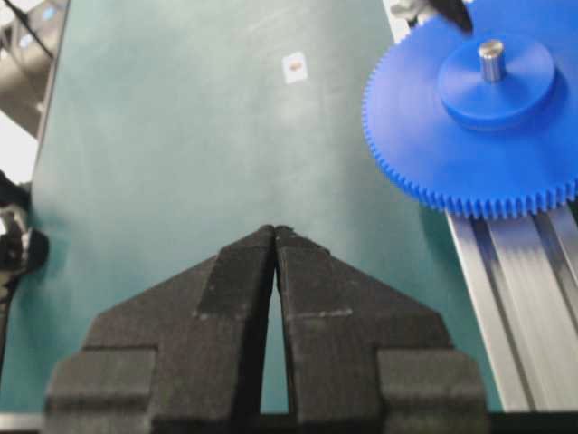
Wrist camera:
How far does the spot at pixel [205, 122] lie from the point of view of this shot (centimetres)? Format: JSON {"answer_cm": 47.1}
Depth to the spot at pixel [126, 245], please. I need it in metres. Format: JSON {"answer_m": 0.436}
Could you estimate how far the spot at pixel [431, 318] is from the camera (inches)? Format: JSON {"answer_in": 3.6}
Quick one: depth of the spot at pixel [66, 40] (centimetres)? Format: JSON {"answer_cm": 63.0}
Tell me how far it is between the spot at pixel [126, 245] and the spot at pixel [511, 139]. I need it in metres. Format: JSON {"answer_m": 0.280}
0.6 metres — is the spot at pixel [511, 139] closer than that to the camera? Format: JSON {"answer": true}
